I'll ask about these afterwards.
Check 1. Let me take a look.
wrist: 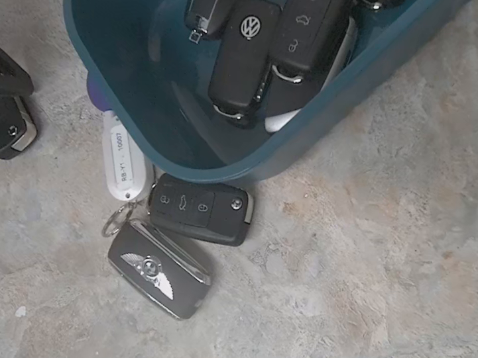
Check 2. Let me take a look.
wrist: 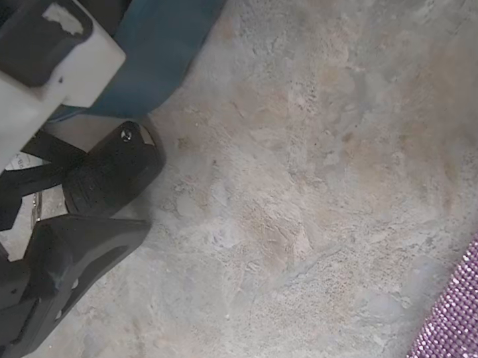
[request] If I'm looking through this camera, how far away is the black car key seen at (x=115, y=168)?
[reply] 10.3 inches
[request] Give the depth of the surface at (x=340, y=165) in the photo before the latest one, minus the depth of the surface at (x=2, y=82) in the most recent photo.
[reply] 3.5 inches
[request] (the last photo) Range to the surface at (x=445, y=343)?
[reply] 6.4 inches
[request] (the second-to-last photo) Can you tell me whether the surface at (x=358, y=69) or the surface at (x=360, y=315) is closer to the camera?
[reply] the surface at (x=358, y=69)
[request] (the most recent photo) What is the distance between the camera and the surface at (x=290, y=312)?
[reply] 9.0 inches
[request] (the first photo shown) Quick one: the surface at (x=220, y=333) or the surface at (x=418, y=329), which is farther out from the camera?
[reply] the surface at (x=220, y=333)
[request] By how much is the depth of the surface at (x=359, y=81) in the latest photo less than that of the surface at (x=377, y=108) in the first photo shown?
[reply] 1.7 inches
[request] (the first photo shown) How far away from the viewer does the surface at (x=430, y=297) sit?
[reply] 8.9 inches
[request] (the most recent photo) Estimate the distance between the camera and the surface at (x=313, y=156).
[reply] 8.8 inches
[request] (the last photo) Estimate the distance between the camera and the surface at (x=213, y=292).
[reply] 9.9 inches
